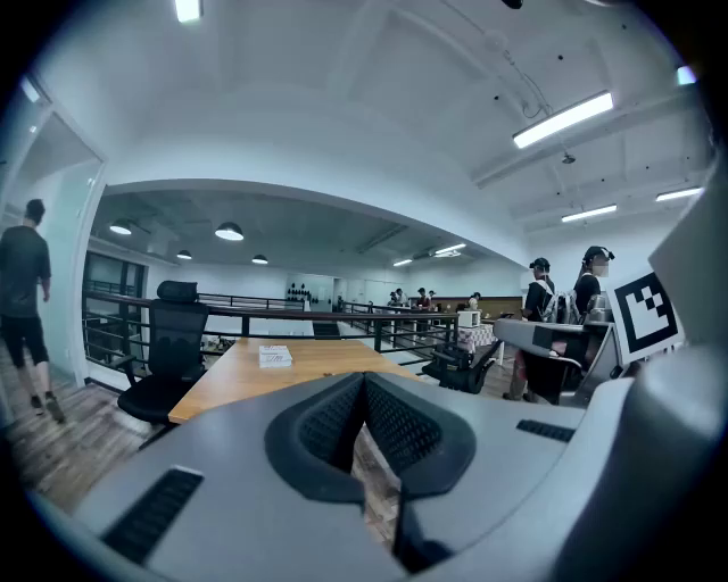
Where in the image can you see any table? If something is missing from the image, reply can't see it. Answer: (297, 367)
